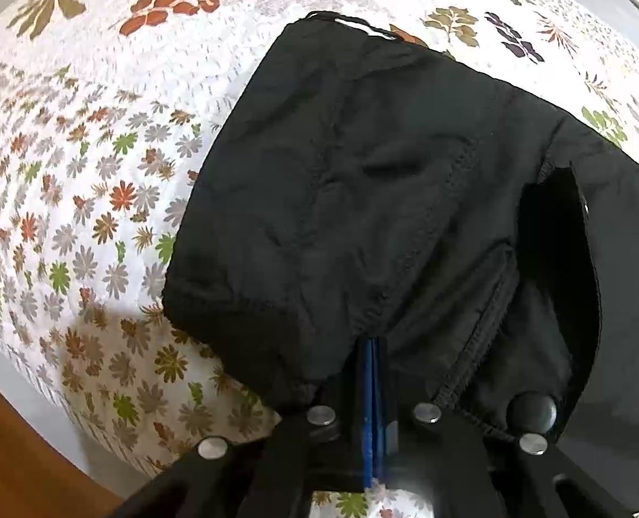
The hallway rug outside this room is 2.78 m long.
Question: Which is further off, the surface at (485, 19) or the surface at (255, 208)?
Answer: The more distant is the surface at (485, 19).

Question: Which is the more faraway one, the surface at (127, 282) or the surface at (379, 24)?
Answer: The more distant is the surface at (379, 24).

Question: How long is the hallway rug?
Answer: The hallway rug is 2.78 m long.

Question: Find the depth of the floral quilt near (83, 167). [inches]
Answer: Around 5 in.

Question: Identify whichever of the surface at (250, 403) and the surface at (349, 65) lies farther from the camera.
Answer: The surface at (349, 65) is further.

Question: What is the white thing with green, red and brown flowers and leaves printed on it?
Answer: A patterned quilt or cloth

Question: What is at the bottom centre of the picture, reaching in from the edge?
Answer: The gripper's black jaws

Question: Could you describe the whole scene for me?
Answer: A dark piece of clothing with a drawstring edge and an open pocket lies on a white fabric covered in colourful leaf and flower prints. A black gripper with silver fasteners reaches in from the bottom, and a bit of brown surface shows in the lower left corner.

